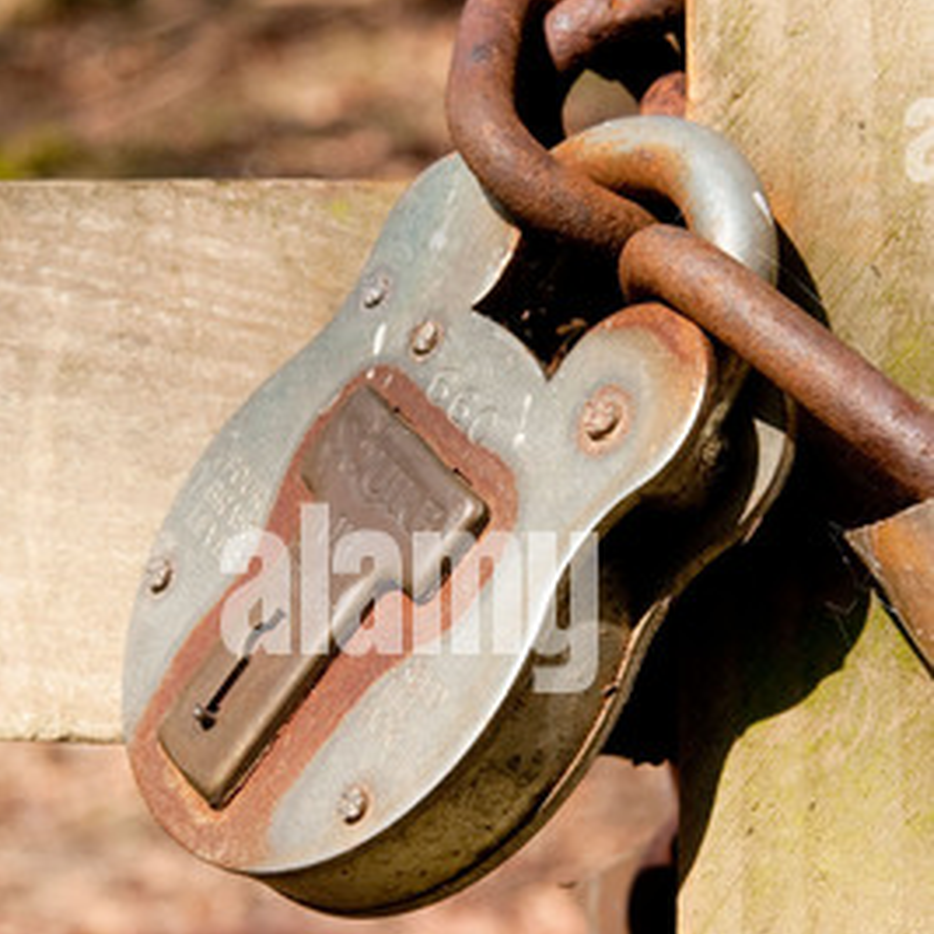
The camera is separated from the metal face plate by 0.368m.
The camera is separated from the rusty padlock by 0.349m.
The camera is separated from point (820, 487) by 0.346m.
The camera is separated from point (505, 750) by 0.343m.
